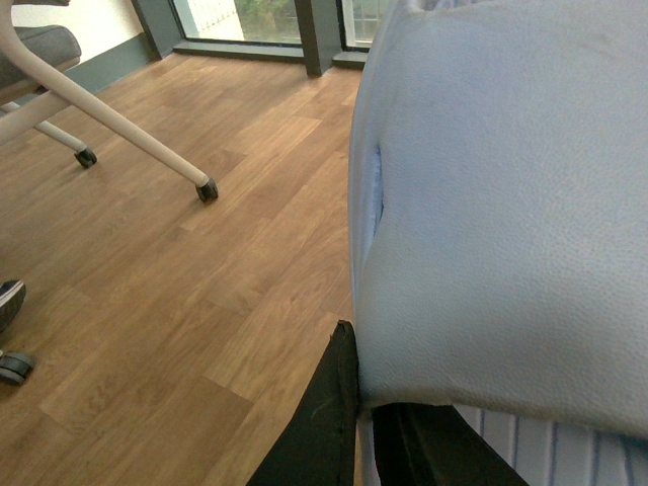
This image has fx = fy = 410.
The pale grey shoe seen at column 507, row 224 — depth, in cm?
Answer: 6.5
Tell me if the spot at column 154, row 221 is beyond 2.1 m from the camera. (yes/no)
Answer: no
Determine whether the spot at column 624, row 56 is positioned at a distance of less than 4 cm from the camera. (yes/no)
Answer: no
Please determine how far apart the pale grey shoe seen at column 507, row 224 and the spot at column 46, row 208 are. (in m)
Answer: 1.285
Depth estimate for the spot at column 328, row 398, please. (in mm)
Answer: 68
